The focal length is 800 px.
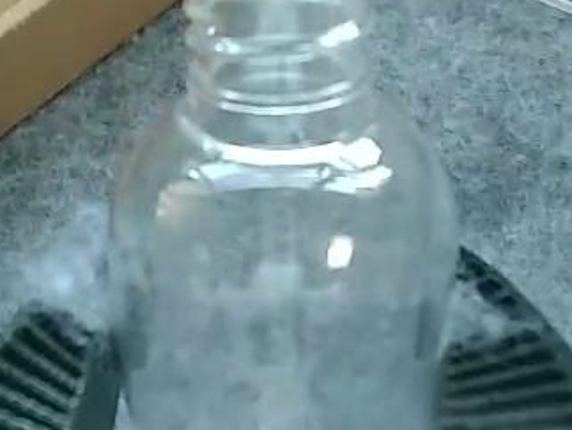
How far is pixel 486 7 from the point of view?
0.774ft

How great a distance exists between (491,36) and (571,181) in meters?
0.047

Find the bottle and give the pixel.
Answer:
(278,259)

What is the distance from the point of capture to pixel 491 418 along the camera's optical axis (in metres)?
0.096

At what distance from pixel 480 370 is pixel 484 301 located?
0.039 feet

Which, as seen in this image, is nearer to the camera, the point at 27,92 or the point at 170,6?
the point at 27,92

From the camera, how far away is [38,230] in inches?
8.17

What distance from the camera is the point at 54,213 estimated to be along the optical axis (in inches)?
8.25

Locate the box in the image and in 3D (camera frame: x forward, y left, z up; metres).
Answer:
(0, 71), at (0.192, 0.071, 0.036)

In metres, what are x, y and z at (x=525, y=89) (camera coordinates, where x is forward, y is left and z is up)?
(0.226, -0.065, 0.035)

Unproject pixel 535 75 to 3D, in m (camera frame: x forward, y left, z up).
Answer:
(0.228, -0.068, 0.039)

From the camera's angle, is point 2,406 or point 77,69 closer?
point 2,406

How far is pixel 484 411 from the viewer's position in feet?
0.317

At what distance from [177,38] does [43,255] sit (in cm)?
7.5

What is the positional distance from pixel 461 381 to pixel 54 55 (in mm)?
146

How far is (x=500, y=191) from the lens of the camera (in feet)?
0.704

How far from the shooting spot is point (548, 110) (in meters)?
0.224

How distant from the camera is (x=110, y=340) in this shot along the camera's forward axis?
0.114 m

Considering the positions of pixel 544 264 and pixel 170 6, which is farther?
pixel 170 6
